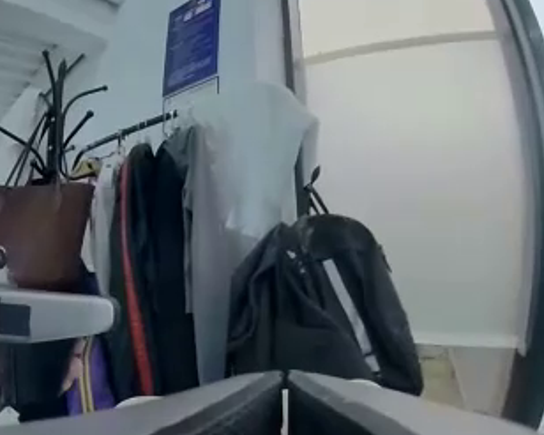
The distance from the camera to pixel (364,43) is 1.02 metres.
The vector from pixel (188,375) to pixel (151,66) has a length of 1.25 metres.
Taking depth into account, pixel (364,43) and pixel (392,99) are 0.30 metres apart.
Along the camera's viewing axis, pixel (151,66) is 1.10 metres out.
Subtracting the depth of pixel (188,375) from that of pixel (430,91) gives 0.34 metres.
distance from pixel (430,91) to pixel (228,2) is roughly 0.85 metres
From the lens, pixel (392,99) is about 0.97 metres away.
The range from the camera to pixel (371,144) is 1.00 metres.
